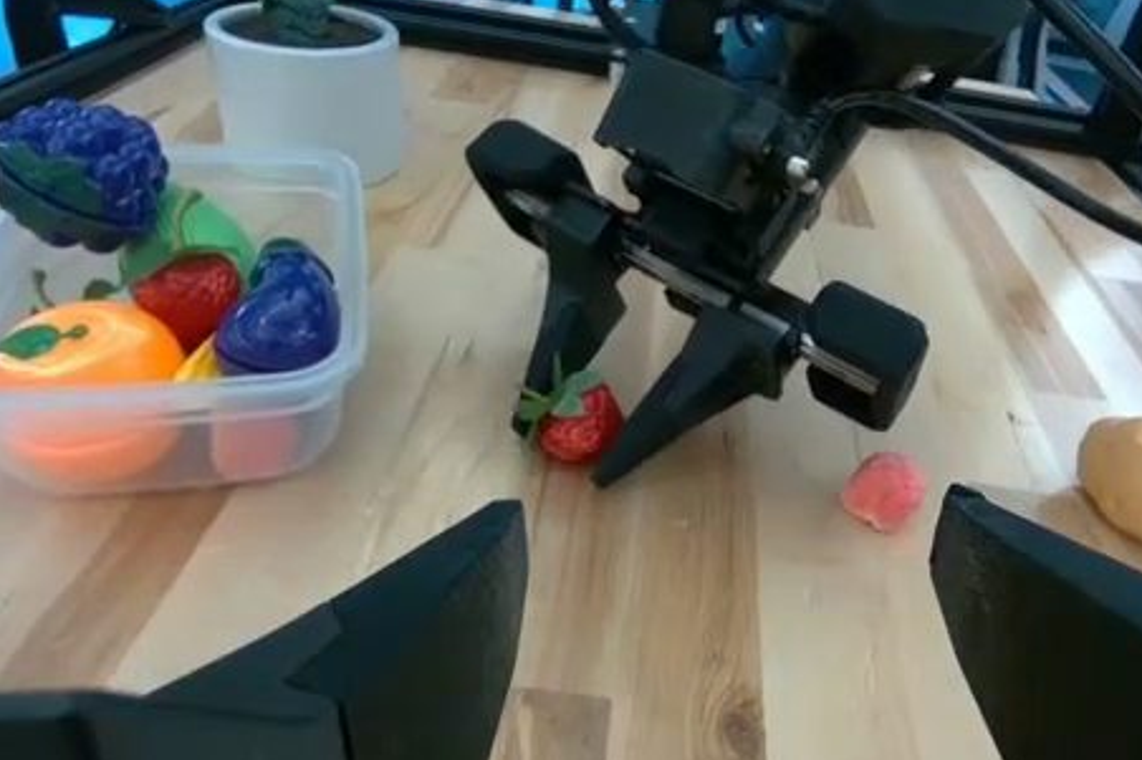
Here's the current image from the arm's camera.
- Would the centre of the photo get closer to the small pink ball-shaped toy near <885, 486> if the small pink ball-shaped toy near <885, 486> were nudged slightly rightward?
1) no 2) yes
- 1) no
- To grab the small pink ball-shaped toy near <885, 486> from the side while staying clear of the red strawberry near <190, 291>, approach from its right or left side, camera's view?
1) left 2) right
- 2) right
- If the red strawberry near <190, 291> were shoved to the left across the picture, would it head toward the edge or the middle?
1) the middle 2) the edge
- 2) the edge
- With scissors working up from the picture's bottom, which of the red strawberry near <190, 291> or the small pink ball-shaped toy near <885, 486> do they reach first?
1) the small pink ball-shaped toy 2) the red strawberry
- 1) the small pink ball-shaped toy
